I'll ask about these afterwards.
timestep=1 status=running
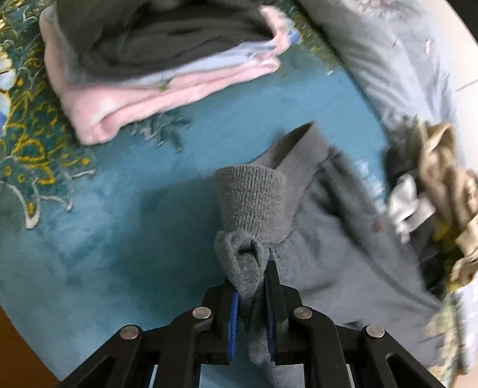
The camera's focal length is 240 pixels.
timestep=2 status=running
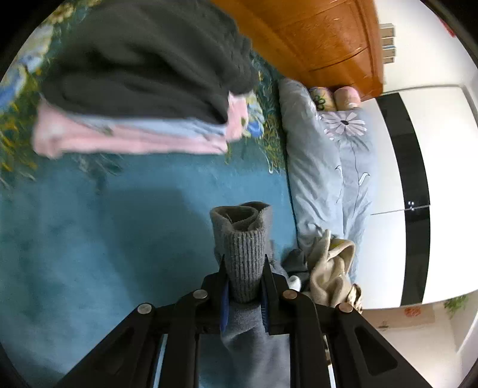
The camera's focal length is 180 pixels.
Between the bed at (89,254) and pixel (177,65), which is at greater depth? the bed at (89,254)
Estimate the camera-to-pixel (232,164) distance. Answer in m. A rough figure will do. 0.35m
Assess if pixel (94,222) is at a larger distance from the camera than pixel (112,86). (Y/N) Y
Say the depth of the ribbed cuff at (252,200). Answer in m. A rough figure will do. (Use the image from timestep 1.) 0.14m
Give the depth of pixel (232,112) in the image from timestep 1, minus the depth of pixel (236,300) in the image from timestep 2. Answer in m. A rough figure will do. 0.19m
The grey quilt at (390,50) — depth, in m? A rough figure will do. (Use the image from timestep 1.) 0.41m
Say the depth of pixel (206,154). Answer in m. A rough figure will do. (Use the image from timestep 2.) 0.30m
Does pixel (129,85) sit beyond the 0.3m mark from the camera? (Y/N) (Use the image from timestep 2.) N
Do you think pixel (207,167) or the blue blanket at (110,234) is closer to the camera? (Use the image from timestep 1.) the blue blanket at (110,234)
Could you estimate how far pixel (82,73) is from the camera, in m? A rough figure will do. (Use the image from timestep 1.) 0.14m
